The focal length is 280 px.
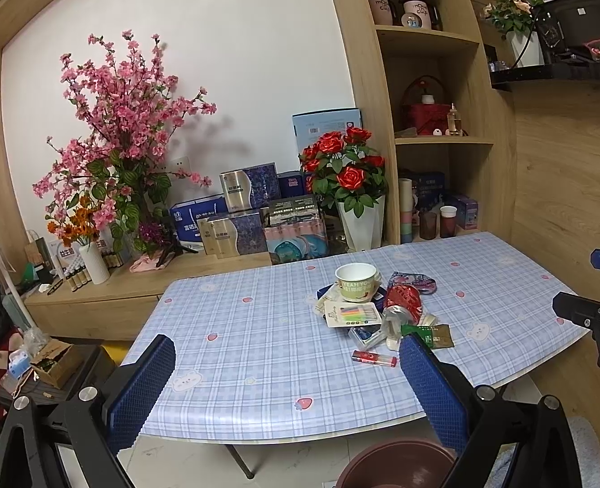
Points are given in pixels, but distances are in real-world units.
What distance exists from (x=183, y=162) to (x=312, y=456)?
4.216ft

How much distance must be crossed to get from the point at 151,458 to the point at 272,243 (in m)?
0.931

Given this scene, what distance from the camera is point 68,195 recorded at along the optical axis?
0.732m

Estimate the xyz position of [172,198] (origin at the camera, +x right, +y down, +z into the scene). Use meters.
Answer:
(-0.603, -0.223, 1.209)

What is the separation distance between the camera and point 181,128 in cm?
108.9

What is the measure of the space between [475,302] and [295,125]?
88.1cm

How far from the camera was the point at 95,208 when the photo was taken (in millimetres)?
982

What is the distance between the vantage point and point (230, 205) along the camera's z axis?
41.49 inches

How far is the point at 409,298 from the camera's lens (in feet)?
1.875

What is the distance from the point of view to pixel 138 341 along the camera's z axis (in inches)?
23.75

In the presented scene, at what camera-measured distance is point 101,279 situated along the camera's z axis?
1.060m

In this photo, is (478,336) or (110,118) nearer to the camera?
(478,336)

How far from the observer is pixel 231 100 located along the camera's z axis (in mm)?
1056

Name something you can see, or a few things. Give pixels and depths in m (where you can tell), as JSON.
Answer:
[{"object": "small red tube", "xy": [373, 358], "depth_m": 0.474}, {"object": "paper yogurt cup", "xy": [357, 278]}, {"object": "brown bin", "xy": [394, 487]}, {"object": "red round lid", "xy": [403, 299], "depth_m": 0.568}]

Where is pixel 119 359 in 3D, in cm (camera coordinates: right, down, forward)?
(-84.9, 54.4, 102.5)

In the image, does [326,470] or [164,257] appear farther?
[164,257]

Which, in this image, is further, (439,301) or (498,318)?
(439,301)

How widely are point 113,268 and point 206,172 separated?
0.705 meters
